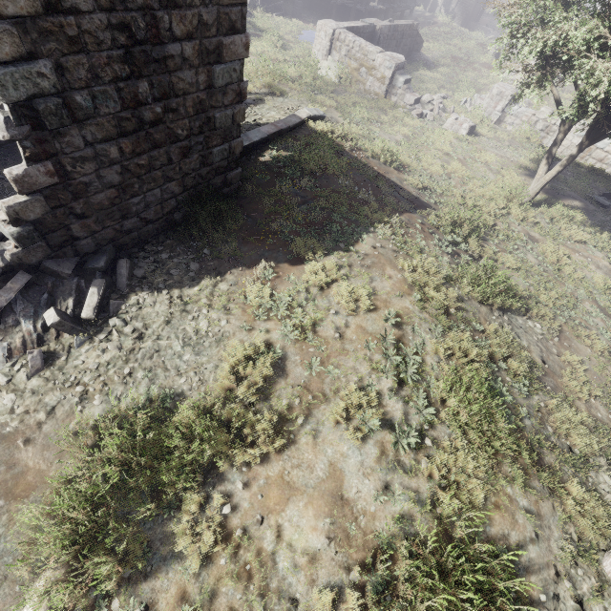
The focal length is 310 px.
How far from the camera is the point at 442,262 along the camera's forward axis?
7.86 metres

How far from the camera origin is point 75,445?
4301 mm

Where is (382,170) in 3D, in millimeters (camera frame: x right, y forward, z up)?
(2801, 11133, 4923)

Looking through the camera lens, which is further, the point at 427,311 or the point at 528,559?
the point at 427,311

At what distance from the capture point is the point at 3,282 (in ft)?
17.4

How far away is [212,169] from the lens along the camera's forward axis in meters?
7.64

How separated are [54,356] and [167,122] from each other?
15.6ft

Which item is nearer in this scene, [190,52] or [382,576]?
[382,576]

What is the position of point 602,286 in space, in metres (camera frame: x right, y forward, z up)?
(9.35, 9.60, 0.59)

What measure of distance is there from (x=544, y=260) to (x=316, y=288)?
8506 mm

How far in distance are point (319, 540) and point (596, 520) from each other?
397 centimetres

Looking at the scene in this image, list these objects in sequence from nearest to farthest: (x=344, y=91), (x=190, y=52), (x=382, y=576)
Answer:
(x=382, y=576), (x=190, y=52), (x=344, y=91)

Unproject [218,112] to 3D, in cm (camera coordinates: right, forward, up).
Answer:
(-191, 669, 423)

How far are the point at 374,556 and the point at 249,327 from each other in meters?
3.91

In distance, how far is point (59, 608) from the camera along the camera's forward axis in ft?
11.5

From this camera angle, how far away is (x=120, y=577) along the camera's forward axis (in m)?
3.64

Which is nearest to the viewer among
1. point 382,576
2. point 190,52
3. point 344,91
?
point 382,576

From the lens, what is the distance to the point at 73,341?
5516mm

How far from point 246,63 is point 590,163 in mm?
19658

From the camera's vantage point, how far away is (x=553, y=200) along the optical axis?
12750 millimetres

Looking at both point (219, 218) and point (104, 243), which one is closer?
point (104, 243)

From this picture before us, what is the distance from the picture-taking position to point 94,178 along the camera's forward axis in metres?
5.44

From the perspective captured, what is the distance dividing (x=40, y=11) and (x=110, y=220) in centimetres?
322
